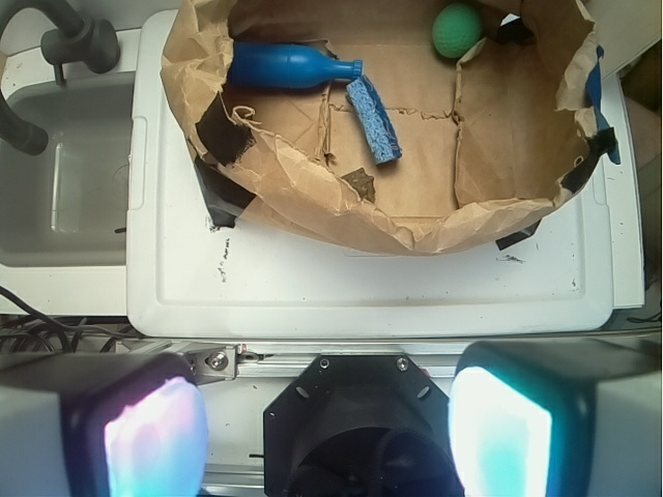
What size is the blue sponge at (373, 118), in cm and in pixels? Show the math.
Physical span ≈ 6.7 cm
Edges: (356, 80), (391, 159)
Span in the image = √((391 - 356)² + (159 - 80)²) = 86 px
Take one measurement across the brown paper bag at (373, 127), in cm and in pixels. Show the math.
Physical span ≈ 21.7 cm
Edges: (181, 127), (596, 127)
Span in the image = 596 - 181 = 415 px
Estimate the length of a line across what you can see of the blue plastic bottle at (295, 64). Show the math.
Physical span ≈ 3.3 cm
Edges: (294, 88), (296, 44)
Span in the image = √((296 - 294)² + (88 - 44)²) = 44 px
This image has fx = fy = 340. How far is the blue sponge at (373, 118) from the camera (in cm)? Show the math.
Depth = focal length · physical span / span in the image = 340 · 6.7 / 86 = 26.5 cm
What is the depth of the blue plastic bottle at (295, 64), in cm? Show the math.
Depth = focal length · physical span / span in the image = 340 · 3.3 / 44 = 25.5 cm
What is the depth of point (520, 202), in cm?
15.9
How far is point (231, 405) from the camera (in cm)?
28.4
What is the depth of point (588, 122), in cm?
16.1
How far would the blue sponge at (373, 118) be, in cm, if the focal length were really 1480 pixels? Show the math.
Depth = focal length · physical span / span in the image = 1480 · 6.7 / 86 = 115.3 cm
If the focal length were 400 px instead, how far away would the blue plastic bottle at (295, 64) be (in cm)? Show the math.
Depth = focal length · physical span / span in the image = 400 · 3.3 / 44 = 30.0 cm
